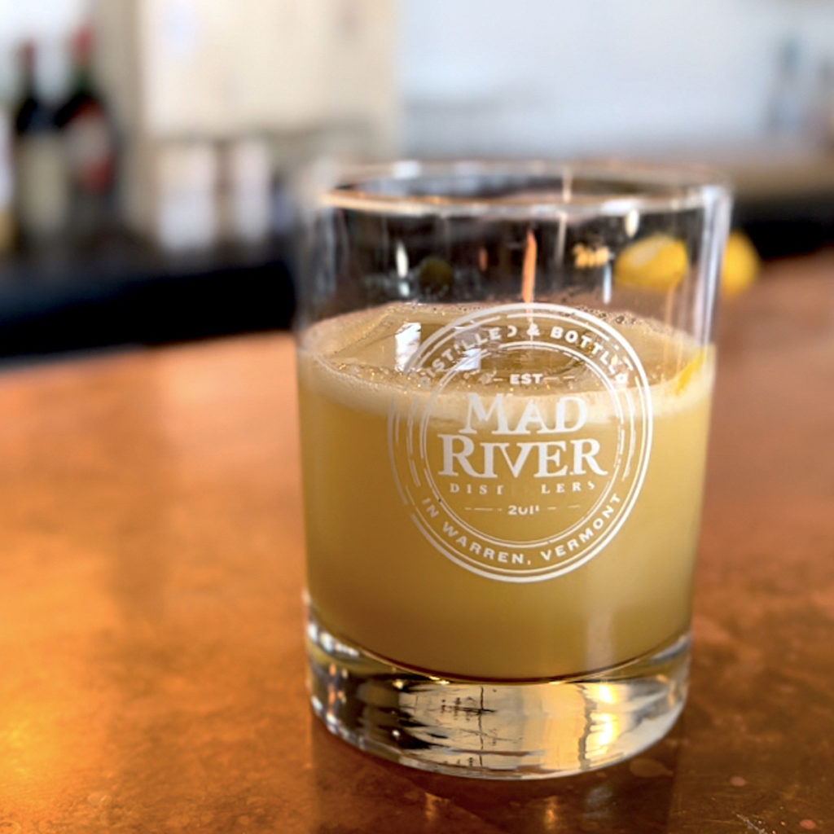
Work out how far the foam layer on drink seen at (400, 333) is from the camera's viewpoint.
30.5 centimeters

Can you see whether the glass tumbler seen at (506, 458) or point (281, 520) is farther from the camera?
point (281, 520)

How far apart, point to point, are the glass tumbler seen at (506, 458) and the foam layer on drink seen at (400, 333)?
2.9 centimeters

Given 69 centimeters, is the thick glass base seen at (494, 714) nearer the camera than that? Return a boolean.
true

